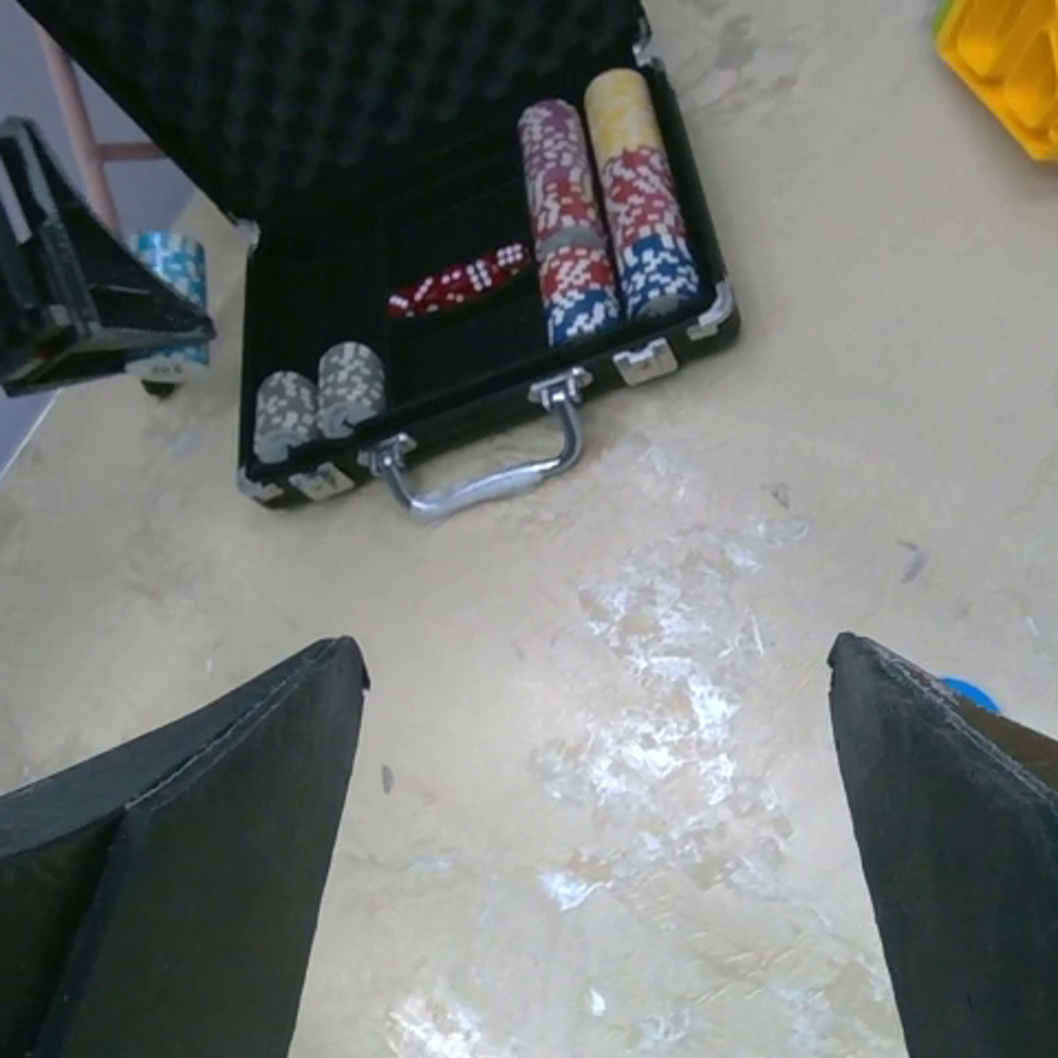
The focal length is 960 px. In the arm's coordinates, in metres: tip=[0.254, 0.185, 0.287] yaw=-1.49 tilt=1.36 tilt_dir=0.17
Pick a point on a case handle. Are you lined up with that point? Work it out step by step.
Case handle: pixel (556, 391)
Where the gripper would land if lowered straight down: (865, 945)
Offset right in the image ≈ -0.109 m
Offset up in the image ≈ 0.264 m
Image right, in the arm's axes = (cos(yaw), sin(yaw)) = (cos(-1.49), sin(-1.49)) = (0.081, -0.997)
Image up, in the arm's axes = (-sin(yaw), cos(yaw)) = (0.997, 0.081)
Move = offset right × image right + offset up × image up = -0.109 × (0.081, -0.997) + 0.264 × (0.997, 0.081) = (0.254, 0.130) m
Goal = tip + move = (0.254, 0.185) + (0.254, 0.130) = (0.508, 0.315) m
Length of the move = √(0.254² + 0.130²) = 0.285 m
Lined up (within 0.02 m)? 0.285 ≥ 0.02, so no
